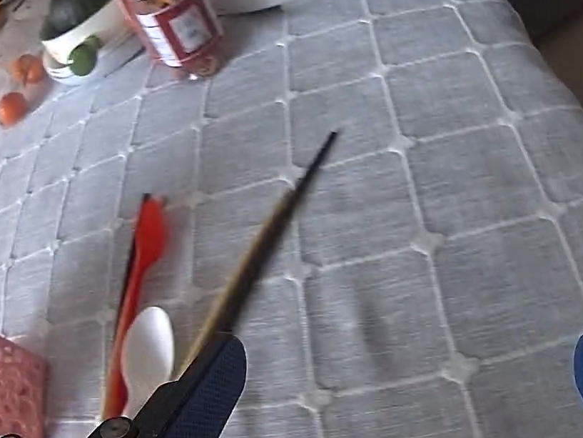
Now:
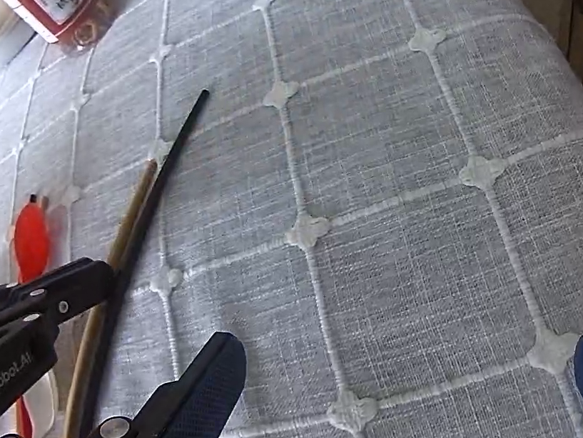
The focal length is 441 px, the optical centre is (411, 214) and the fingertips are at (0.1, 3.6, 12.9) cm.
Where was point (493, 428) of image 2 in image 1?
[563, 378]
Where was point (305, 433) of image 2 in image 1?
[421, 386]
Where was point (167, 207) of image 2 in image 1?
[302, 217]
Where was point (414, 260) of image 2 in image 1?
[506, 265]
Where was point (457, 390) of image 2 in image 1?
[537, 352]
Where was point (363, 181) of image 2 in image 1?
[469, 211]
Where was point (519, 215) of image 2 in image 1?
[577, 239]
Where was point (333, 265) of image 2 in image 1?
[448, 266]
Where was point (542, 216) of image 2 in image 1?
out of view
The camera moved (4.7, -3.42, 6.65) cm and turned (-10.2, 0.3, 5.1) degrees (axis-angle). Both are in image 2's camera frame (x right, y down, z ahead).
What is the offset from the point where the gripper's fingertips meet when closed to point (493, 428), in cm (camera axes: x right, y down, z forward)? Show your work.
Match in image 1: (563, 378)
Lens distortion: significant, but it mostly cancels in the depth
Corrected for the turn = (563, 378) rotated by (10.2, -0.3, -5.1) degrees = (564, 280)
Parallax in y = 280 − 428 = -148 px
Pixels from centre = 280 − 214 = 66 px
Depth = (focal length × move down − pixels from centre × move ahead) / parallax = (441 × (-3.42) − 66 × 6.65) / (-148) = (-1508.22 − 438.9) / (-148) = -1947.12 / (-148) = 13.2 cm
Right of the camera ≈ 2.7 cm
Down from the camera ≈ 7.1 cm
From the fingertips = (right, down, depth) − fingertips = (2.7, 7.1, 13.2) − (0.1, 3.6, 12.9) = (2.6, 3.5, 0.3) cm
Is that point where the fingertips would close? no
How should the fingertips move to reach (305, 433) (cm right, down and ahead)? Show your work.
Match in image 1: (421, 386)
Lens distortion: too large to triangulate
Estimated depth ≈ 14.0 cm
Right of the camera ≈ -3.8 cm
Down from the camera ≈ 7.8 cm
From the fingertips = (right, down, depth) − fingertips = (-3.8, 7.8, 14.0) − (0.1, 3.6, 12.9) = (-3.9, 4.2, 1.1) cm
Is that point where the fingertips would close? no
